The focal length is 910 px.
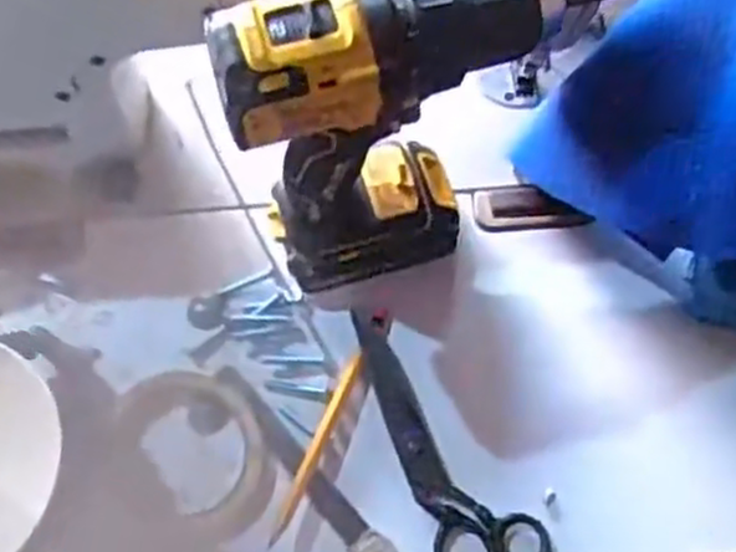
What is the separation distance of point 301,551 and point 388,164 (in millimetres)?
234

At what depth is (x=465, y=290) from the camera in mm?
580

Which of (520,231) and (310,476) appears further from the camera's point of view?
(520,231)

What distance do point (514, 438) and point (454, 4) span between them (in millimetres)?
269

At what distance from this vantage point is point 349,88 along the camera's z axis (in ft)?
1.295

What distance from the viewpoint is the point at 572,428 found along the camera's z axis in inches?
21.99

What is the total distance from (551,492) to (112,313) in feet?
0.952

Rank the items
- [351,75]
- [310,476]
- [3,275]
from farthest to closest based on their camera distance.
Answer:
[3,275] → [310,476] → [351,75]

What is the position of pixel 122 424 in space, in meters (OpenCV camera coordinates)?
(-0.147, 0.089, 0.542)

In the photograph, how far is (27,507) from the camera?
385 millimetres

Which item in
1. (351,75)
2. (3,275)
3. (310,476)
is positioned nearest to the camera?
(351,75)

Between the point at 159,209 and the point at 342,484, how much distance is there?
0.217 m

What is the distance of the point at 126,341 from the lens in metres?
0.565

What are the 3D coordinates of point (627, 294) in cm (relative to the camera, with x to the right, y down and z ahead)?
(16.3, 1.1, 58.0)

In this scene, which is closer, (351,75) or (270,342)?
(351,75)

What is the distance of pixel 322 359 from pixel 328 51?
228mm

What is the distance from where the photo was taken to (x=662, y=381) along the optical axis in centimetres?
55.7

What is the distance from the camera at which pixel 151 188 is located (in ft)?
1.986

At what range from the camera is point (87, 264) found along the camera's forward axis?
585 millimetres

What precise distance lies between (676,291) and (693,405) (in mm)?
70

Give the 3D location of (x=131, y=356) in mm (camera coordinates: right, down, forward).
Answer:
(-146, 49, 559)

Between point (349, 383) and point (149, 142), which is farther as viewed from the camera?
point (149, 142)

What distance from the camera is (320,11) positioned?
38.8cm
